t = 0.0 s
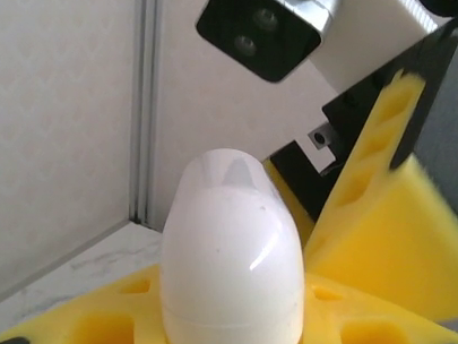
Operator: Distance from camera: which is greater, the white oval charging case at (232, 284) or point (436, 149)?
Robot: point (436, 149)
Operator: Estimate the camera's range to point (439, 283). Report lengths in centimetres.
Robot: 8.6
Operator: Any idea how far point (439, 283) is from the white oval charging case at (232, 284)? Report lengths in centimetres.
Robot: 4.7
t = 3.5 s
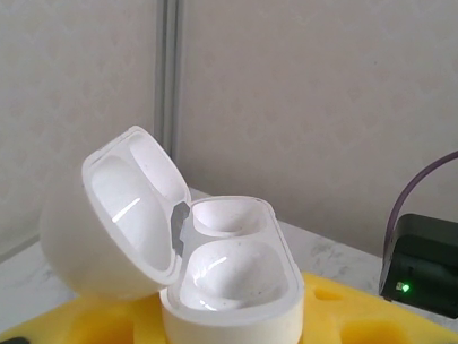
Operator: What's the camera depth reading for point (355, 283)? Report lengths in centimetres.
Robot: 63.1
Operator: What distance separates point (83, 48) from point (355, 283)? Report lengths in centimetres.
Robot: 52.3
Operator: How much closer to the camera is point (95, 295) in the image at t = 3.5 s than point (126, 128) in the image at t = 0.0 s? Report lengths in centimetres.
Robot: 76.1
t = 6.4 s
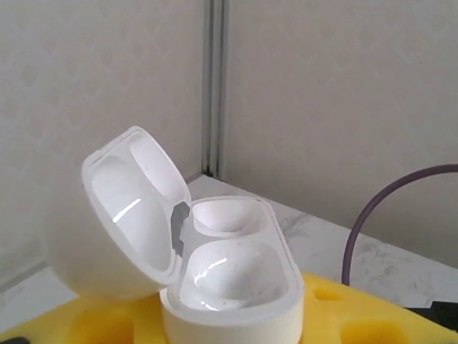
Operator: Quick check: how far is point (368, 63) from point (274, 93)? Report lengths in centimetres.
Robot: 18.7
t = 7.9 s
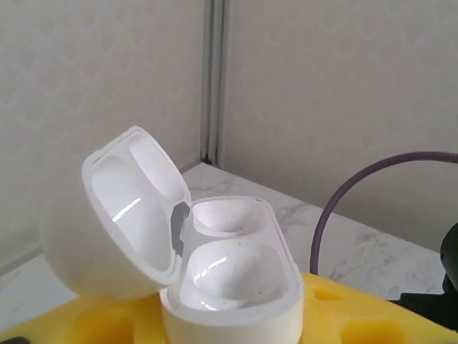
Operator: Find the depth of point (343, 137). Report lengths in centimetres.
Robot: 78.1
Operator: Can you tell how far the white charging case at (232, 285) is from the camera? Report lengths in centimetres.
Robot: 7.0
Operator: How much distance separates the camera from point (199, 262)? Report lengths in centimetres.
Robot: 7.0
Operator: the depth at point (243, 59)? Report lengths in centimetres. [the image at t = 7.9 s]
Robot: 83.9
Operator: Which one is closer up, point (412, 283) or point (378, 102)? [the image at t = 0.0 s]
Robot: point (412, 283)
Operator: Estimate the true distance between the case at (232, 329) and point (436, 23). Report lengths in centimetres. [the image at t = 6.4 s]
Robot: 68.7
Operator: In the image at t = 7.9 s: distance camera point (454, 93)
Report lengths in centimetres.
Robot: 65.0
